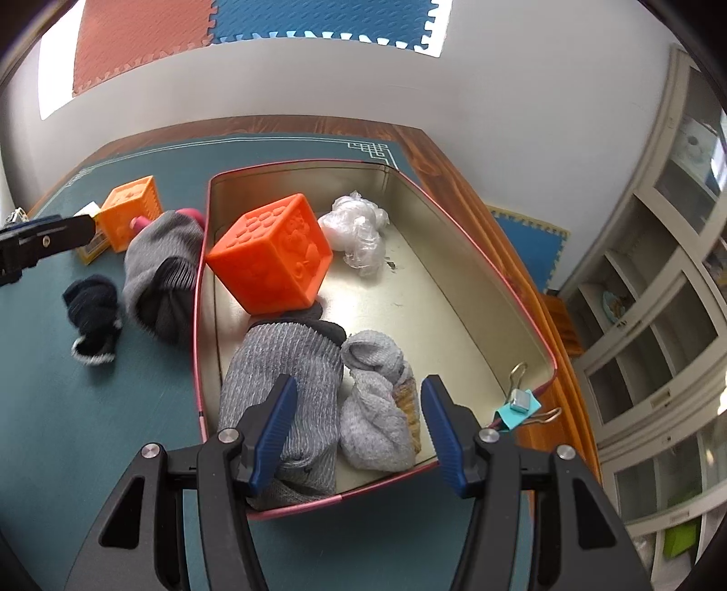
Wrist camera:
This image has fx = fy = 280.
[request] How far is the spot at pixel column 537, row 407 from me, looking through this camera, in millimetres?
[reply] About 102 millimetres
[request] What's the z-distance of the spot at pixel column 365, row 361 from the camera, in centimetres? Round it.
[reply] About 13 centimetres
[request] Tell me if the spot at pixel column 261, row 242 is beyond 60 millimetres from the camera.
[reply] Yes
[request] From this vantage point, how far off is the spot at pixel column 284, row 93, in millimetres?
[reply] About 525 millimetres
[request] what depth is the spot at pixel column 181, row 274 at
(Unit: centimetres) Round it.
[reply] About 15 centimetres
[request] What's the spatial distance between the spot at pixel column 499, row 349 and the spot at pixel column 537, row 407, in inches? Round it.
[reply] About 3 inches
